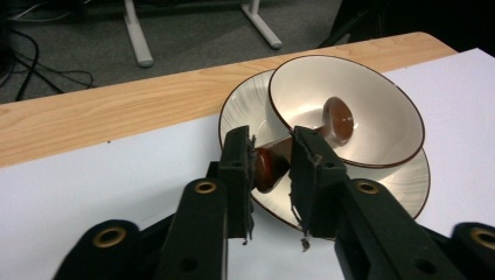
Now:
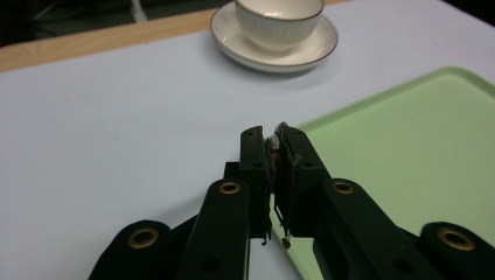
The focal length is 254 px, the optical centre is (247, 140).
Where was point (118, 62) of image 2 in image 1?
[49, 187]
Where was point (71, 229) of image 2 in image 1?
out of view
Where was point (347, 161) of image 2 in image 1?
out of view
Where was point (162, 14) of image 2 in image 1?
[160, 26]
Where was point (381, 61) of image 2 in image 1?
[478, 188]
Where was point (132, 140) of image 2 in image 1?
out of view
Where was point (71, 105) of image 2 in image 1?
out of view
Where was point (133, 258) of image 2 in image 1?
on the gripper
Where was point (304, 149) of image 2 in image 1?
on the gripper
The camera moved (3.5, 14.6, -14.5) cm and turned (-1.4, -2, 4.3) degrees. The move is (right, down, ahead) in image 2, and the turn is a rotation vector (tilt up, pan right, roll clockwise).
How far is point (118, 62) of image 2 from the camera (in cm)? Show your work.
Match in image 1: (49, 187)
Lens distortion: small
With the camera's turn undone = (49, 187) rotated by (1.4, 2, -4.3) degrees = (67, 193)
Parallax in y = 193 - 62 = 131 px
Pixels from centre = 193 - 140 = 53 px
Depth = (focal length × move down - pixels from centre × move ahead) / parallax = (254 × 14.6 - 53 × (-14.5)) / 131 = (3708.4 - (-768.5)) / 131 = 4476.9 / 131 = 34.2 cm
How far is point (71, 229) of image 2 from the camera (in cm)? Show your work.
Match in image 1: out of view, so can't triangulate
Estimated depth ≈ 20.5 cm
